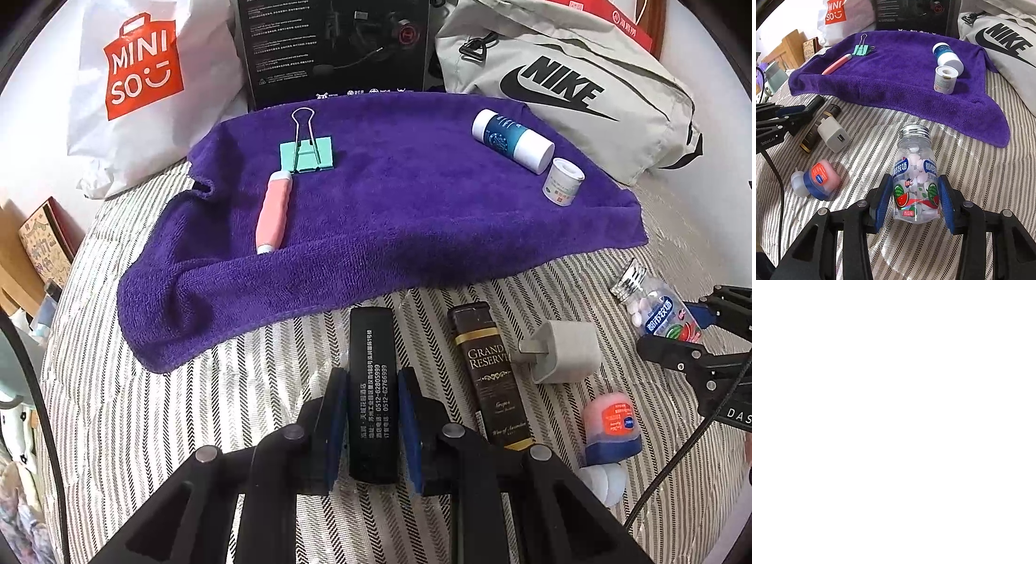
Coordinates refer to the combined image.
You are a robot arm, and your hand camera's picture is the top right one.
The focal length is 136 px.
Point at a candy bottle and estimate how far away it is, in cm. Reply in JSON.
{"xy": [916, 183], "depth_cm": 8.8}
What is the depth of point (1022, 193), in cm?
11.3
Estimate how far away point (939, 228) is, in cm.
10.3
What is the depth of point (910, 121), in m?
0.156
